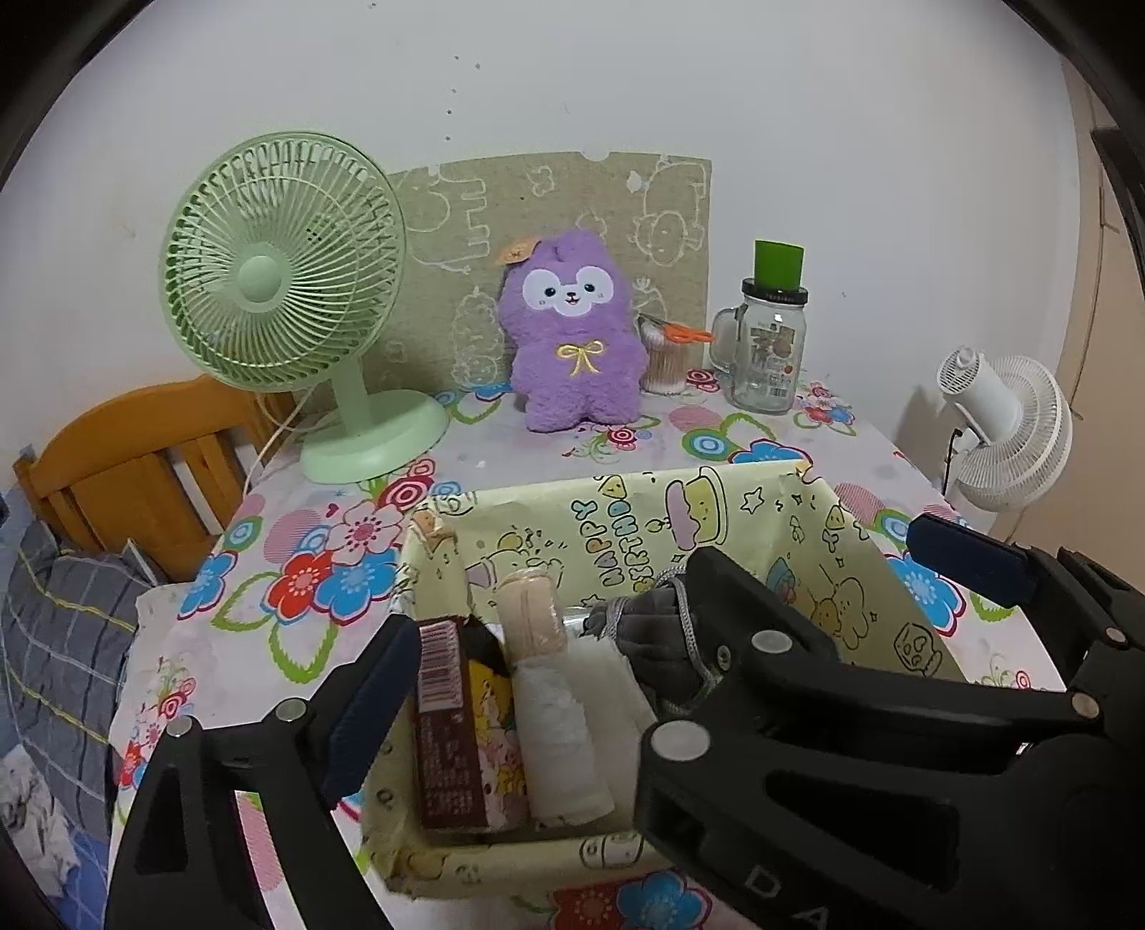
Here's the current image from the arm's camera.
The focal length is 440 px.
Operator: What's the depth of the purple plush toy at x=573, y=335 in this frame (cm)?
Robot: 39.5 cm
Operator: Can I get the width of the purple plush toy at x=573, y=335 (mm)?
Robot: 127 mm
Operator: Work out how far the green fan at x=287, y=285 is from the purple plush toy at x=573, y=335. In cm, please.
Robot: 25.7 cm
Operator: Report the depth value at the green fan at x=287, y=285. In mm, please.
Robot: 232 mm
